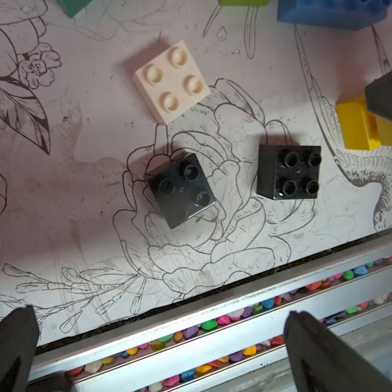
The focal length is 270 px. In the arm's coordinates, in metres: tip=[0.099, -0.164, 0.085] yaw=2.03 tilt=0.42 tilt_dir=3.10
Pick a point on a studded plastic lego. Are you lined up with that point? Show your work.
Studded plastic lego: pixel (181, 188)
Going straight down, the gripper lands at: (137, 245)
Offset right in the image ~ 0.023 m
Offset up in the image ~ 0.037 m
Image right, in the arm's axes = (cos(yaw), sin(yaw)) = (cos(2.03), sin(2.03)) = (-0.443, 0.896)
Image up, in the arm's axes = (-sin(yaw), cos(yaw)) = (-0.896, -0.443)
Move = offset right * image right + offset up * image up = 0.023 * (-0.443, 0.896) + 0.037 * (-0.896, -0.443) = (-0.043, 0.004) m
Goal = tip + move = (0.099, -0.164) + (-0.043, 0.004) = (0.056, -0.160) m
Distance to move = sqrt((-0.043)**2 + 0.004**2) = 0.043 m
Lined up (within 0.02 m)? 0.043 >= 0.02, so no
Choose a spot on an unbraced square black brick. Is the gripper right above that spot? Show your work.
Unbraced square black brick: pixel (288, 171)
Going straight down, the gripper lands at: (137, 245)
Offset right in the image ~ 0.091 m
Offset up in the image ~ 0.045 m
Image right, in the arm's axes = (cos(yaw), sin(yaw)) = (cos(2.03), sin(2.03)) = (-0.443, 0.896)
Image up, in the arm's axes = (-sin(yaw), cos(yaw)) = (-0.896, -0.443)
Move = offset right * image right + offset up * image up = 0.091 * (-0.443, 0.896) + 0.045 * (-0.896, -0.443) = (-0.081, 0.062) m
Goal = tip + move = (0.099, -0.164) + (-0.081, 0.062) = (0.018, -0.102) m
Distance to move = sqrt((-0.081)**2 + 0.062**2) = 0.102 m
Lined up (within 0.02 m)? 0.102 >= 0.02, so no
